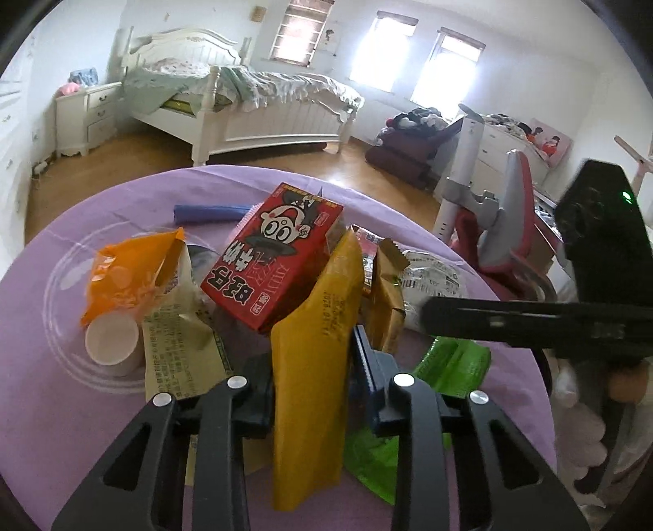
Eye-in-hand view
| the spot at 333,233 vs the spot at 152,228 closest | The spot at 333,233. |
| the spot at 412,70 vs the spot at 169,185 closest | The spot at 169,185. |
| the spot at 485,99 vs the spot at 257,346 closest | The spot at 257,346. |
| the spot at 333,233 distance from the spot at 412,70 | 3.97 meters. |
